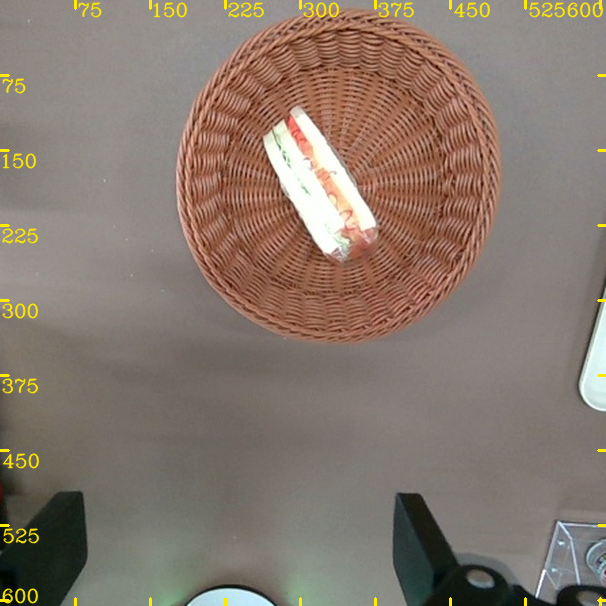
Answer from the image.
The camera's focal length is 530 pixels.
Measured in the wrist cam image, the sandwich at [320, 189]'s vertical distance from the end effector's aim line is 12.4 cm up.
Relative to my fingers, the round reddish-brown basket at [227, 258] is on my left.
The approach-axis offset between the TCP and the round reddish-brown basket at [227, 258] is 37.4 cm.
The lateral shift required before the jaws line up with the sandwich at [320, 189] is 4.5 cm right.
